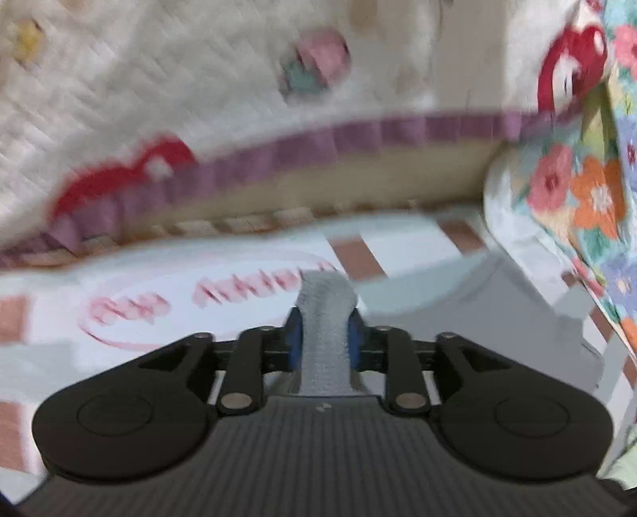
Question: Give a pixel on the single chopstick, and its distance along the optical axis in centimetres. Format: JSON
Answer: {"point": null, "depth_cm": null}

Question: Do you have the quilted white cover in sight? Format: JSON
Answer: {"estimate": true}

